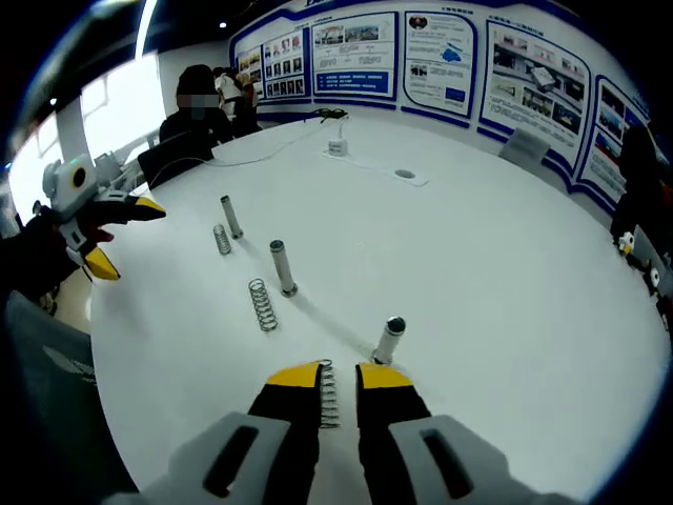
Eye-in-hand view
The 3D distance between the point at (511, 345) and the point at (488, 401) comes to 0.063 m.
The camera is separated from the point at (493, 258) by 0.236 m.
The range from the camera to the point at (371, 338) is 0.171 m.
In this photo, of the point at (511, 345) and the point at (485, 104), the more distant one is the point at (485, 104).
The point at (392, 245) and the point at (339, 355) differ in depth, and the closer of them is the point at (339, 355).
